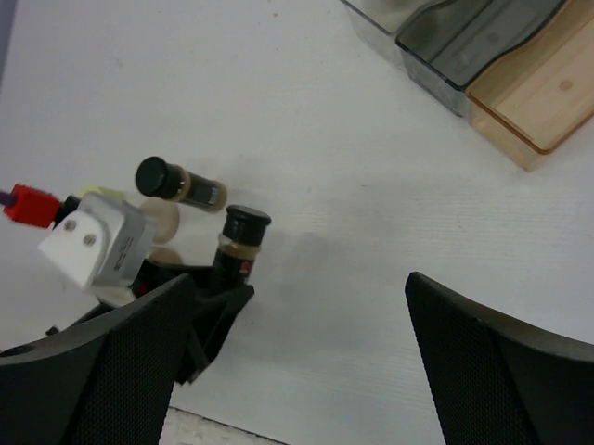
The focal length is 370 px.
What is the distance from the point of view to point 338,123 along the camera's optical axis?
0.395 meters

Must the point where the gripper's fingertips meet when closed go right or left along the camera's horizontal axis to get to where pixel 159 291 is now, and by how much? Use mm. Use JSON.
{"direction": "left", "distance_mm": 47}

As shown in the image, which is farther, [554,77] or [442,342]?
[554,77]

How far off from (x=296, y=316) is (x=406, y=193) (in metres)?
0.170

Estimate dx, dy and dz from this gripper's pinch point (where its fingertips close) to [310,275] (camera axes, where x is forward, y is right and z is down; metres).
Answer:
(0.236, 0.008, 0.032)

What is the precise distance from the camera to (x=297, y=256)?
0.394m

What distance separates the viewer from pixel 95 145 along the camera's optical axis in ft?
1.762

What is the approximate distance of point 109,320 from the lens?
9.7 cm

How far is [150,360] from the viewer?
0.107m

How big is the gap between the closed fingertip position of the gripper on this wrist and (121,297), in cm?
11.4

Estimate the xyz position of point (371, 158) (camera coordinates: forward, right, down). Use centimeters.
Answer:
(37.6, 6.9, -7.2)

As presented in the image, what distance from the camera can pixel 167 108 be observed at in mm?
491

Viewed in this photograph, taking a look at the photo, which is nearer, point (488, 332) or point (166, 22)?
point (488, 332)

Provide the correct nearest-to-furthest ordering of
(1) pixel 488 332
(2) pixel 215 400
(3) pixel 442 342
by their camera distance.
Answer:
(1) pixel 488 332
(3) pixel 442 342
(2) pixel 215 400

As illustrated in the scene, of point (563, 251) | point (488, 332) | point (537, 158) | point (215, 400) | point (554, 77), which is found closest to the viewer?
point (488, 332)

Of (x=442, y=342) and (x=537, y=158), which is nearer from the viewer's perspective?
(x=442, y=342)

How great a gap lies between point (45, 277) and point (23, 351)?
0.571 meters

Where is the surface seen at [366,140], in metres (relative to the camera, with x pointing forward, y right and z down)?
(0.380, 0.064, -0.092)

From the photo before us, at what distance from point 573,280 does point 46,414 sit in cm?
35.5

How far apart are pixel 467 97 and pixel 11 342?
698 millimetres

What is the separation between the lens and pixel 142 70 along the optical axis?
0.518m

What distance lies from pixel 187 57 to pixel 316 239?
0.312 metres

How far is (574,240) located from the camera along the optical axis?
0.987 feet

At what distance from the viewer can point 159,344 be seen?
0.114m

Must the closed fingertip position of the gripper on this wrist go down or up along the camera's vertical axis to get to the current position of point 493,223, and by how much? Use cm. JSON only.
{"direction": "up", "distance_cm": 2.2}

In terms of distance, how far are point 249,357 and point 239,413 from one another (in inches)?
2.40

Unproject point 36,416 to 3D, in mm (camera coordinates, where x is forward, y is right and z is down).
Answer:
(62, -46, 32)
